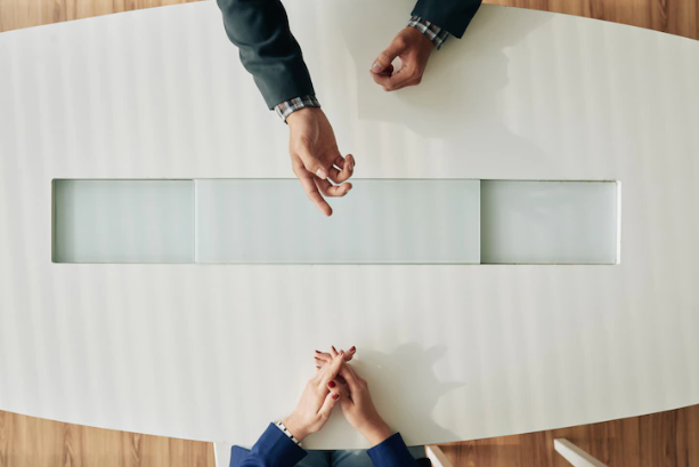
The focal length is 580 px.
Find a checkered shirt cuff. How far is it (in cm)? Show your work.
Location: (295, 105)
Edge pixels: (275, 111), (317, 99)
Size in the image = √((317 − 275)² + (111 − 99)²) = 44 px
Actual size ≈ 7.9 cm
Depth = focal length × actual size ÷ size in the image = 580 × 7.9 ÷ 44 = 104.1 cm
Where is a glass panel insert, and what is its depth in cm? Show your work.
Location: (346, 230)
Edge pixels: (197, 223), (478, 223)
Size in the image = 478 − 197 = 281 px
Actual size ≈ 55.8 cm
Depth = focal length × actual size ÷ size in the image = 580 × 55.8 ÷ 281 = 115.2 cm
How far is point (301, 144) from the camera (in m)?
1.049
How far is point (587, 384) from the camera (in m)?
1.144
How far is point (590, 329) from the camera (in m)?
1.143
